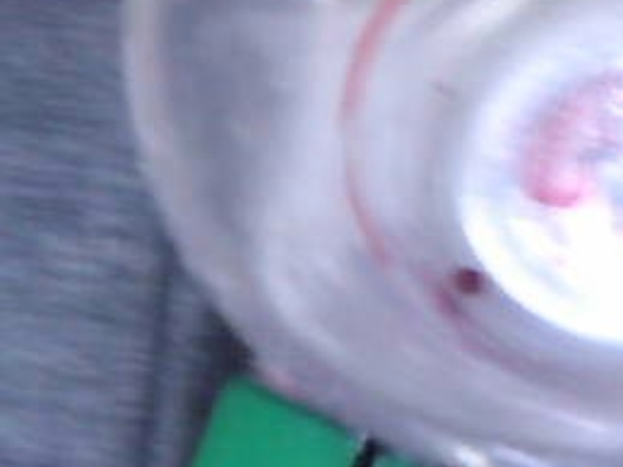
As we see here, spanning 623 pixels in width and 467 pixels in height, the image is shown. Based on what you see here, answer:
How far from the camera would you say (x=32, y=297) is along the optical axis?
175 mm

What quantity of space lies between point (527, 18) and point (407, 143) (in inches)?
1.07

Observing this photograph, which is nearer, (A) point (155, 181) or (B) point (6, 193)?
(A) point (155, 181)

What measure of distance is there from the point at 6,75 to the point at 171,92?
8.7 cm

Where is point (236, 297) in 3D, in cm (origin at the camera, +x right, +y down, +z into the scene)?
(-0.6, 0.6, 9.6)

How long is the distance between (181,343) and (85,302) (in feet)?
0.055

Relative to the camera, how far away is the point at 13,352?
0.175 metres

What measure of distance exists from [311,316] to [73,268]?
8.0 centimetres

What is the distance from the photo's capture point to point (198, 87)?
11.0 cm

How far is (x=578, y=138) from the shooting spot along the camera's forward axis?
6.64 inches

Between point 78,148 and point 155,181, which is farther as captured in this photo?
point 78,148

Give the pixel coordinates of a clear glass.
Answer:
[597, 42]

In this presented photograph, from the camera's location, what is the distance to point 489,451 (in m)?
0.085

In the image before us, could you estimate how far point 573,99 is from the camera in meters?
0.169

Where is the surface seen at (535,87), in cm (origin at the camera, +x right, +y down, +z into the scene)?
(3.5, -2.3, 17.1)

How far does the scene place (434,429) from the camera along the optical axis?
3.44 inches

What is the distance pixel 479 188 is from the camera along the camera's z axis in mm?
174
